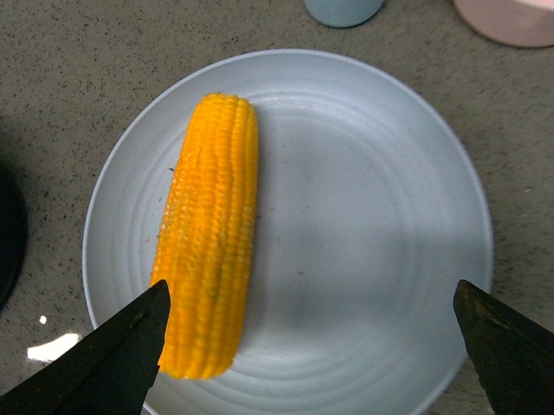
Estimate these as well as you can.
(1) In comparison with the pink bowl at (505,25), is the corn positioned left or right in the photo?
1: left
2: right
Solution: 1: left
(2) Tell me if the light blue cup is up or down from the plate at (374,220) in this photo.
1: down
2: up
Solution: 2: up
(3) The light blue cup right of hand?
1: Yes
2: No
Solution: 1: Yes
(4) Does a leftward translation of the gripper move it away from the plate at (374,220)?
1: No
2: Yes
Solution: 2: Yes
(5) With respect to the image's vertical axis, is the corn displaced down or up from the light blue cup?
1: up
2: down
Solution: 2: down
(6) When the corn is moved to the pink bowl at (505,25), is the motion up or down in the image?
1: down
2: up
Solution: 2: up
(7) Would a 9.5 centimetres advance along the gripper axis move the fingertips beyond the level of the light blue cup?
1: No
2: Yes
Solution: 1: No
